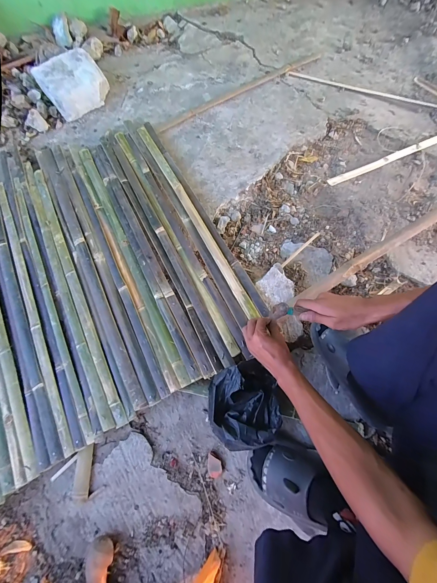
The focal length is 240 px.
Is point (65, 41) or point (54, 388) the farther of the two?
point (65, 41)

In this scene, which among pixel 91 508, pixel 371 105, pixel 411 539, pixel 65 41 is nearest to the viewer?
pixel 411 539

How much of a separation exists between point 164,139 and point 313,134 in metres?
0.559

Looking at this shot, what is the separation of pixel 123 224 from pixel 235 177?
408 mm

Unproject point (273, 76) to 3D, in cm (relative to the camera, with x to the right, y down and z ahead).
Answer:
(23.1, -90.0, 101.9)

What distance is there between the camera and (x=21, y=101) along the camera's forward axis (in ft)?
3.227

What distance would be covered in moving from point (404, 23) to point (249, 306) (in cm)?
152.3

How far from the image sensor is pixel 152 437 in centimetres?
61.4

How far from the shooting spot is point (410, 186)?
0.862 meters

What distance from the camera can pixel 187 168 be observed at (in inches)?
34.39

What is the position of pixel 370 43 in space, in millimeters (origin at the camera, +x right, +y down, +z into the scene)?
(674, -1101, 1082)

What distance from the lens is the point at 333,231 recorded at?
0.777 metres

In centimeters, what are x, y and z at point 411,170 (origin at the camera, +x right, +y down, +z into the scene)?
(70.1, -44.0, 88.5)

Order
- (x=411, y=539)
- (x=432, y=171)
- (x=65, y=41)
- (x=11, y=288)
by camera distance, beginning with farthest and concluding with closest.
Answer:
(x=65, y=41) → (x=432, y=171) → (x=11, y=288) → (x=411, y=539)

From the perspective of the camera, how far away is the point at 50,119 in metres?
0.998

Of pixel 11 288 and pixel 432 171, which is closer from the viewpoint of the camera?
pixel 11 288

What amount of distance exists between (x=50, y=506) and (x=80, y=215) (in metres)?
0.789

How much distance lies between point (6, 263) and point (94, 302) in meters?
0.324

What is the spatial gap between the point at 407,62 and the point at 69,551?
2018mm

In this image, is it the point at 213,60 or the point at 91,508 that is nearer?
the point at 91,508

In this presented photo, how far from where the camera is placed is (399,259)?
0.743 meters

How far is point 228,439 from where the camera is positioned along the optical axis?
1.673 feet

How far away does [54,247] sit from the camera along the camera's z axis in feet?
2.456
